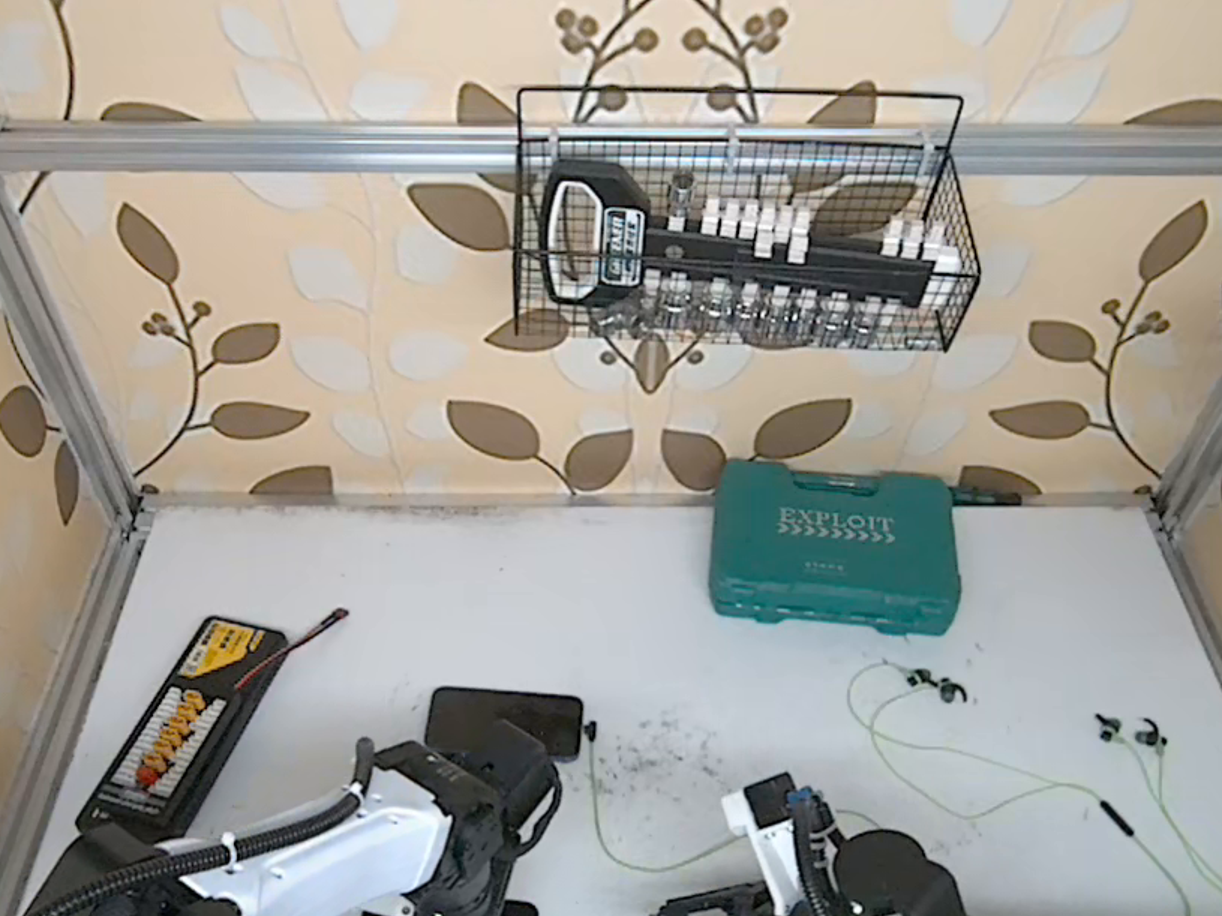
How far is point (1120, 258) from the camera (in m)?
1.036
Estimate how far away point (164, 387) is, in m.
1.162
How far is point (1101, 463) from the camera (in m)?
1.236
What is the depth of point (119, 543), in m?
1.265
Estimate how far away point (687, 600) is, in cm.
114.7
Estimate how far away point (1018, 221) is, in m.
1.013
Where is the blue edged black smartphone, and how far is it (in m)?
(543, 718), 1.069 m
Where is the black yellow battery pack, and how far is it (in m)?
(156, 787), 0.958 m
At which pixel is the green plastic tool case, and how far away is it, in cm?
(787, 541), 114.1 cm
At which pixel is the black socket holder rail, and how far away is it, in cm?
(597, 237), 86.0 cm
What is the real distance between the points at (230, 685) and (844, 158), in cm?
71.9
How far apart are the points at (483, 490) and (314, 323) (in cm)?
27.1
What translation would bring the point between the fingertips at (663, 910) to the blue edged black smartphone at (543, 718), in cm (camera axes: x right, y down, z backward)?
-9.8, -12.1, -24.0
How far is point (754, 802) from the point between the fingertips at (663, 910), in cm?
12.6
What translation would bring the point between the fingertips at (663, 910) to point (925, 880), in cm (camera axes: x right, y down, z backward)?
14.3, -6.4, 17.0
